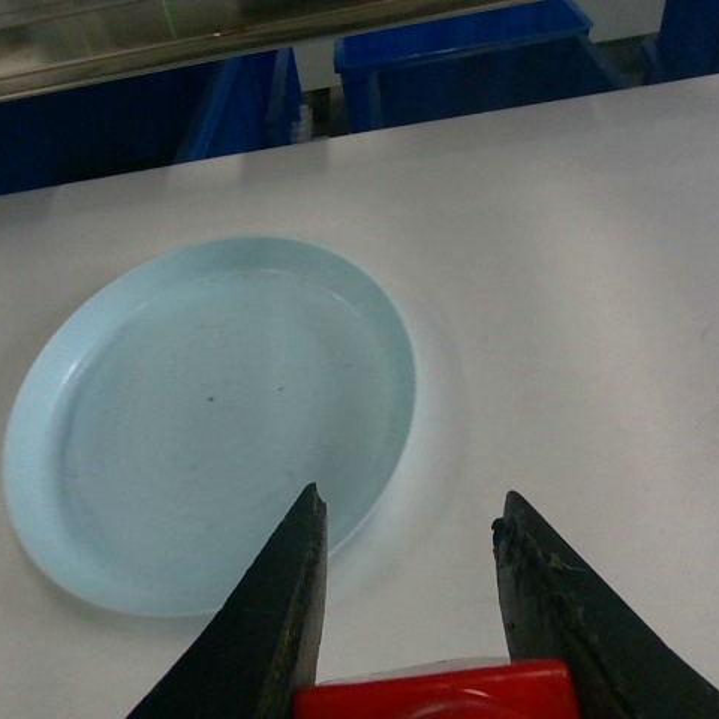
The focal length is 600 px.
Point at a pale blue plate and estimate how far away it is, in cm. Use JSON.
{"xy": [211, 421], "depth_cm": 27.6}
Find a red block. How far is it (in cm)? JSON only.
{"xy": [442, 694], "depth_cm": 6.3}
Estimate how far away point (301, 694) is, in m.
0.07
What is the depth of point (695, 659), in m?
0.20
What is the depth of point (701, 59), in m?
0.66
